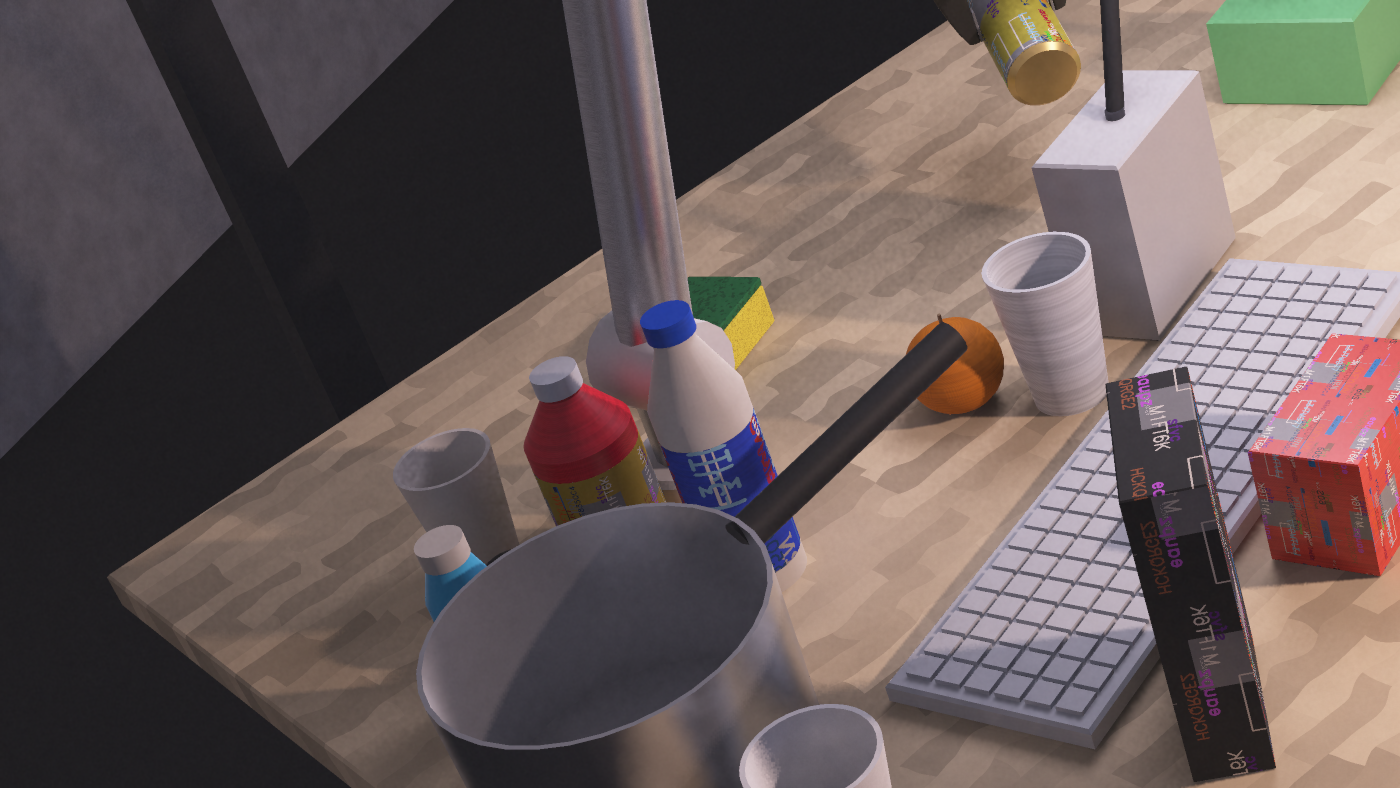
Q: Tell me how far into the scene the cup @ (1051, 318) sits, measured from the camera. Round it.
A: 1.4 m
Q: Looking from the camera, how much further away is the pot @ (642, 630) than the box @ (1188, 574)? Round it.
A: 0.3 m
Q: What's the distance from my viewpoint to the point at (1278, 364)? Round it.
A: 1.4 m
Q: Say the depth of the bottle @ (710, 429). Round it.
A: 1.3 m
